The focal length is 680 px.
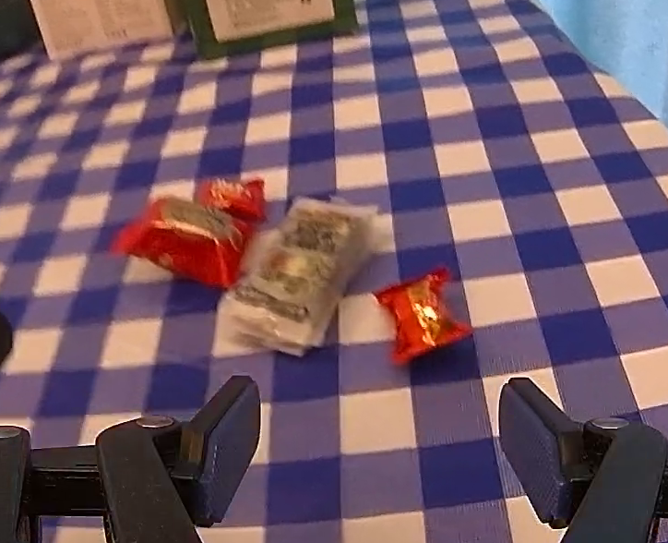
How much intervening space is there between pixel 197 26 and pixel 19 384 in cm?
31.6

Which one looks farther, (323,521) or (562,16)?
(562,16)

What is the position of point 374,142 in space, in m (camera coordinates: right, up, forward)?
(0.023, 0.075, 0.397)

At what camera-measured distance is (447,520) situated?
8.82 inches

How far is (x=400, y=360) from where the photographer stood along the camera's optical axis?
26.7 cm

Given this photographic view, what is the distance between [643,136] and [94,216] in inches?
12.75

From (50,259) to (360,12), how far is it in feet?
1.088

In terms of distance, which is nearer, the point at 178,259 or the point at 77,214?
the point at 178,259

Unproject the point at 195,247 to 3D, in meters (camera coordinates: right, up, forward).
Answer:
(-0.065, 0.011, 0.322)

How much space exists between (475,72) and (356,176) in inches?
4.93

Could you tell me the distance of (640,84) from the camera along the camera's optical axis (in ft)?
2.623

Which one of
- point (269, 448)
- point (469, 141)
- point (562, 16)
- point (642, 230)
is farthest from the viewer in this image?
point (562, 16)

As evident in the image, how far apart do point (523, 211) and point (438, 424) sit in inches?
5.16

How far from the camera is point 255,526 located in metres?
0.235

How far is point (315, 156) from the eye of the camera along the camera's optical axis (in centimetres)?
39.6

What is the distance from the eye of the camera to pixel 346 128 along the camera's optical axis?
41.1cm

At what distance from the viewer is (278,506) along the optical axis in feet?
0.786

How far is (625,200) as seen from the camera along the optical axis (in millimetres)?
326

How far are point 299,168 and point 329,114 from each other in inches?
2.11

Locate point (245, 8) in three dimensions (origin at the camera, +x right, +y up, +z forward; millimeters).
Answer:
(-69, 197, 495)

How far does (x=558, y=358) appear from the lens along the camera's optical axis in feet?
0.870

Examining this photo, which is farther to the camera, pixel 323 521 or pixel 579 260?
pixel 579 260

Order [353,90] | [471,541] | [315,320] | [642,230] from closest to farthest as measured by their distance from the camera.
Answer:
[471,541] → [315,320] → [642,230] → [353,90]
